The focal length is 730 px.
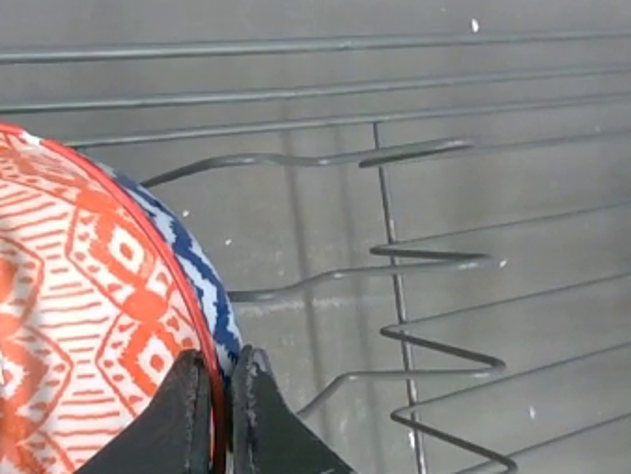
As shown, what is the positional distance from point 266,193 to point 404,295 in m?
0.078

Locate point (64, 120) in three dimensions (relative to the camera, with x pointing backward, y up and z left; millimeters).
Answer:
(-279, 46, 99)

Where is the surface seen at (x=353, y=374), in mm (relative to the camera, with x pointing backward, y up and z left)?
(-322, -60, -16)

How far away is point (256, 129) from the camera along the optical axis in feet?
1.006

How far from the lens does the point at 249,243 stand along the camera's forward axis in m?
0.305

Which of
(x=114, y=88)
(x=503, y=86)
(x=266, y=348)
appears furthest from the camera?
(x=503, y=86)

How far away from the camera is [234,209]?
0.995ft

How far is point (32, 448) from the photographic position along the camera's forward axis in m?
0.181

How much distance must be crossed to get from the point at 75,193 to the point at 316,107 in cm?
16.6

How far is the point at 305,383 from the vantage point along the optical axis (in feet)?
1.031

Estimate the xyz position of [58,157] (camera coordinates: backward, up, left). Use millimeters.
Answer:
(-153, 17, 56)

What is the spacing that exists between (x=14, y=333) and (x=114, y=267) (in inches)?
1.47

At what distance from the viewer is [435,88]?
13.27 inches

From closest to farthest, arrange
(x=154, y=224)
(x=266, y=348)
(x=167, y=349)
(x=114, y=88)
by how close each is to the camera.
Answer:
(x=154, y=224)
(x=167, y=349)
(x=114, y=88)
(x=266, y=348)

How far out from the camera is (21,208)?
0.563ft

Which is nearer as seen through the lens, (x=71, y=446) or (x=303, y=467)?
(x=303, y=467)

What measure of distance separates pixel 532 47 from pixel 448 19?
1.76 inches

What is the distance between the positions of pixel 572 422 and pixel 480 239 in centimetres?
10.2

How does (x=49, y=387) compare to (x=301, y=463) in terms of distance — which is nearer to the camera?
(x=301, y=463)

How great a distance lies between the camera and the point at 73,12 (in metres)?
0.280

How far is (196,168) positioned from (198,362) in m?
0.175

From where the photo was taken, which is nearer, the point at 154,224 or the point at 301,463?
the point at 301,463

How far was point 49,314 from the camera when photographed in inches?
7.12
